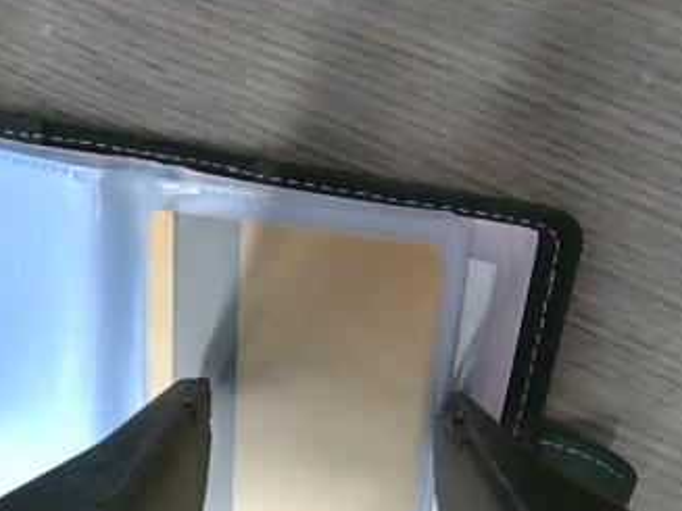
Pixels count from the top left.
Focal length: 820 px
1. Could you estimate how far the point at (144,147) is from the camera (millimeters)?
Roughly 155 millimeters from the viewpoint.
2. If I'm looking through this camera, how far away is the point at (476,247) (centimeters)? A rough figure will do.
The camera is 14 centimeters from the point at (476,247).
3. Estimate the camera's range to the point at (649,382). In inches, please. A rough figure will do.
About 6 inches from the camera.
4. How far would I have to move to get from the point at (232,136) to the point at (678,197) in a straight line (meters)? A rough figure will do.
Straight line: 0.08 meters.
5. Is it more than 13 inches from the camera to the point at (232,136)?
No
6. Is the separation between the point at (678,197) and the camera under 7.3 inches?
Yes
